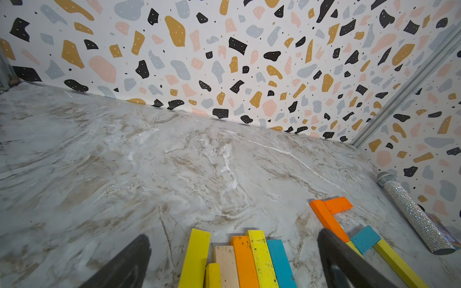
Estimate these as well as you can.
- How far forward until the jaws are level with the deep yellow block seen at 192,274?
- 5.4 cm
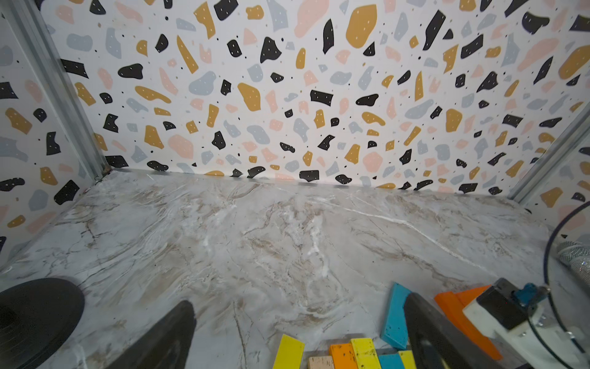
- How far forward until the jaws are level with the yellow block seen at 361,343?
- 9.4 cm
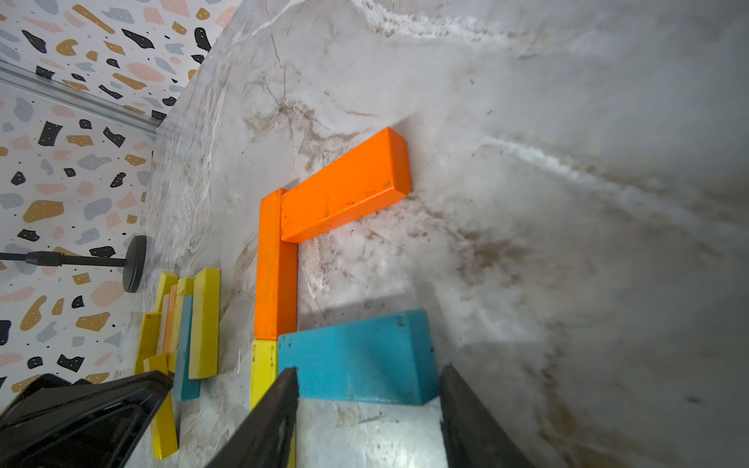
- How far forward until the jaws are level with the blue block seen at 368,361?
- 0.9 cm
